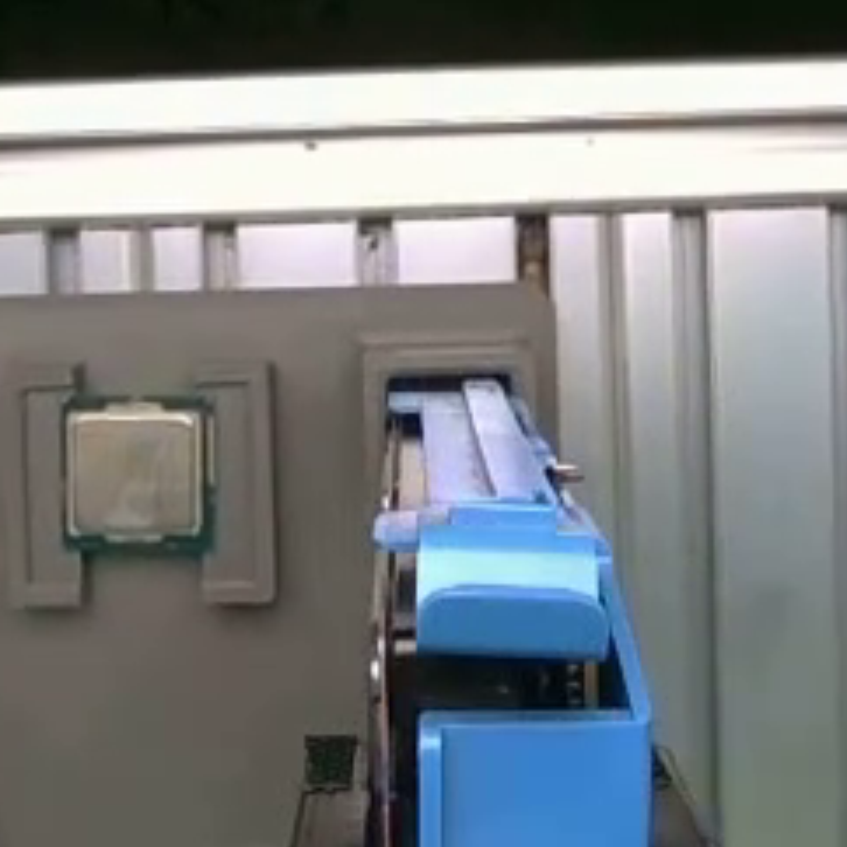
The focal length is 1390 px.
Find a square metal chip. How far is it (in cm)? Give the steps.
Location: (141, 474)
Endpoints: (136, 400), (136, 547)
Apparent size = 547 - 400 = 147 px
Real size ~ 3.6 cm
Depth = focal length * real size / apparent size = 1390 * 3.6 / 147 = 34.0 cm
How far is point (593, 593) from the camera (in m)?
0.13
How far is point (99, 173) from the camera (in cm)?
35.5
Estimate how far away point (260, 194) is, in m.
0.35
